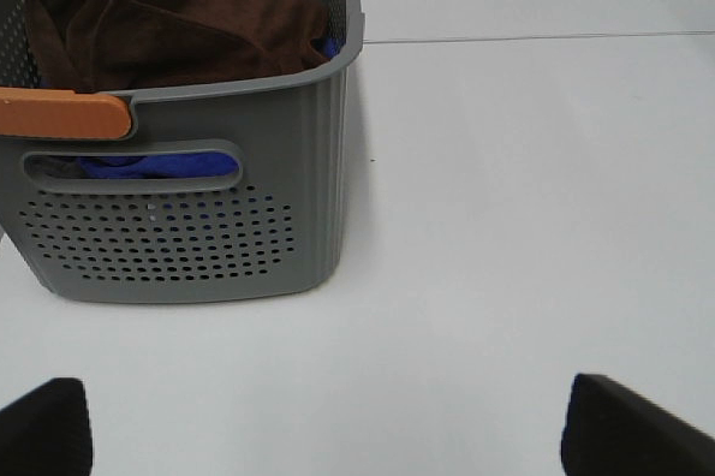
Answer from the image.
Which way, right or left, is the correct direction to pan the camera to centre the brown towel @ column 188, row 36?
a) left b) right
a
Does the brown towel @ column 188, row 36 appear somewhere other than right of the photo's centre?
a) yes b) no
a
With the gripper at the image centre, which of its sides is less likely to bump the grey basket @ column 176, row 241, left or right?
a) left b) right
b
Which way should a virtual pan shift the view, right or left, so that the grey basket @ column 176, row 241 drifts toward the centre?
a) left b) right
a
